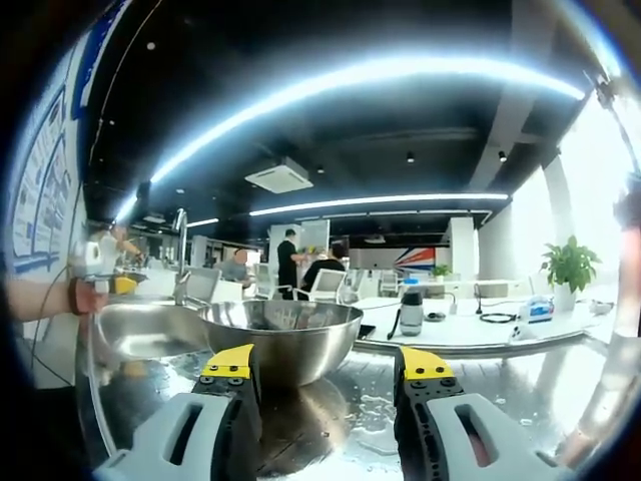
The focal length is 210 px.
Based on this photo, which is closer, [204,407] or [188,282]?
[204,407]

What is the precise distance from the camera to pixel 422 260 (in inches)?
198.69

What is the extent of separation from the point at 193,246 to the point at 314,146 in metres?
4.57

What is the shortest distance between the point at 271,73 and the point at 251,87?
0.957 ft

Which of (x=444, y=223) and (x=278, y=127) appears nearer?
(x=278, y=127)

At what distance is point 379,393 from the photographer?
192mm

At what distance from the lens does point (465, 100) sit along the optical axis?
5.027ft

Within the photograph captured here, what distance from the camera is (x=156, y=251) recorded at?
175.29 inches

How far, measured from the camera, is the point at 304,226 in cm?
491.4

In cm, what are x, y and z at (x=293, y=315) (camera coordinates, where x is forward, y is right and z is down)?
(29.5, -5.4, 9.9)

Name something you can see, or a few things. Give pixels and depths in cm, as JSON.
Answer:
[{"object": "wet counter", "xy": [471, 386], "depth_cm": 16.8}, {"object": "bowl", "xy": [279, 340], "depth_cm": 14.9}]

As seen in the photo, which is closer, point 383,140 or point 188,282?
point 188,282

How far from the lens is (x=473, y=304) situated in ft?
3.17

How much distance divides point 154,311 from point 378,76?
7.684 feet

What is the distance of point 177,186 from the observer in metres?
3.52

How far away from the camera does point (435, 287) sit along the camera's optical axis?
338.2 cm

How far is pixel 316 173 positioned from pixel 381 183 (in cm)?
118.9

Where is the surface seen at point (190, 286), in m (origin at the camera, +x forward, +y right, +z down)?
(1.013, -0.804, 0.224)
